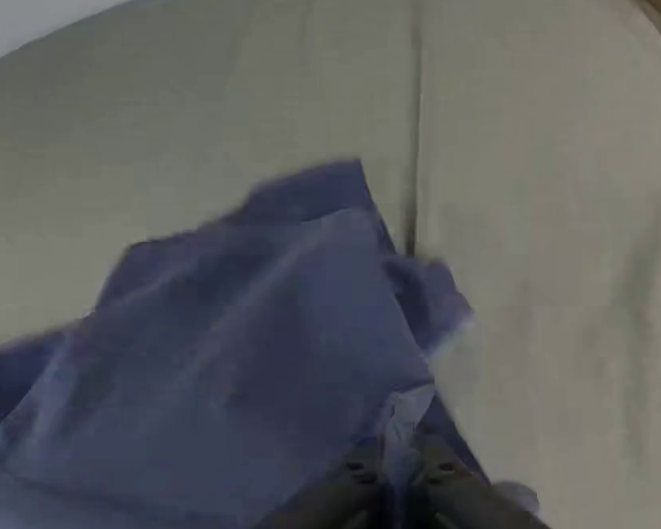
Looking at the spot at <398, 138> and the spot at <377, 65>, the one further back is the spot at <377, 65>.
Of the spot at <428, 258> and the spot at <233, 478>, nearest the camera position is the spot at <233, 478>.
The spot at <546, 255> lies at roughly 10.0 in from the camera.
